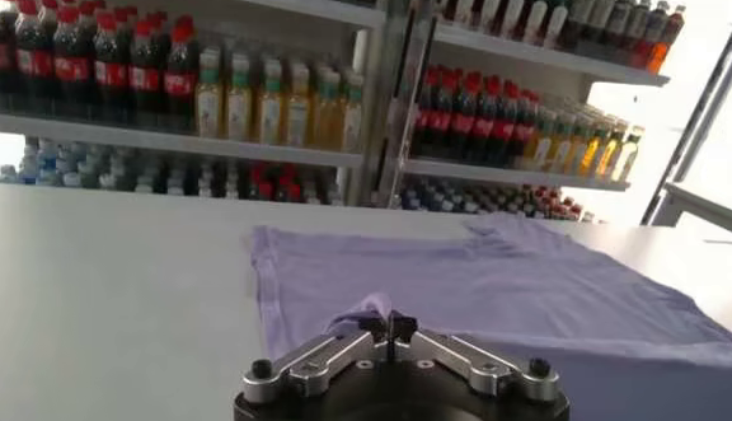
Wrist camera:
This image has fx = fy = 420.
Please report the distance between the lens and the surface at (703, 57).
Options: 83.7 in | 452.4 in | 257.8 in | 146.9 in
83.7 in

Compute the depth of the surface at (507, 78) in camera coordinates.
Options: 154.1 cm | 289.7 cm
154.1 cm

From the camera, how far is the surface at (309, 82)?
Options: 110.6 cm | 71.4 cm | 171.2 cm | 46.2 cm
110.6 cm

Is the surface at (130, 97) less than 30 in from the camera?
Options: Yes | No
No

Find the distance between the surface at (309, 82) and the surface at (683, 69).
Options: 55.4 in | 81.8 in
81.8 in

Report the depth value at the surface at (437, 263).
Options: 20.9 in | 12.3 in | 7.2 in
20.9 in

